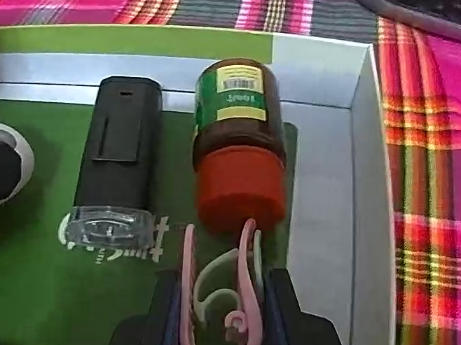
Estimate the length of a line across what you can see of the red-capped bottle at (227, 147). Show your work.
True size ~ 2.8 cm
Edges: (192, 150), (284, 143)
Apparent size = sqrt((284 - 192)**2 + (150 - 143)**2) = 92 px
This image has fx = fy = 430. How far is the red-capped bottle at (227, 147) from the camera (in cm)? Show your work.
Distance = focal length * true size / apparent size = 430 * 2.8 / 92 = 13.1 cm
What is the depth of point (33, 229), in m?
0.15
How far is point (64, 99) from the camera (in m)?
0.18
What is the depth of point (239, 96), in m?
0.14
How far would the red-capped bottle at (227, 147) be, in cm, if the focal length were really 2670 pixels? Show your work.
Distance = focal length * true size / apparent size = 2670 * 2.8 / 92 = 81.3 cm
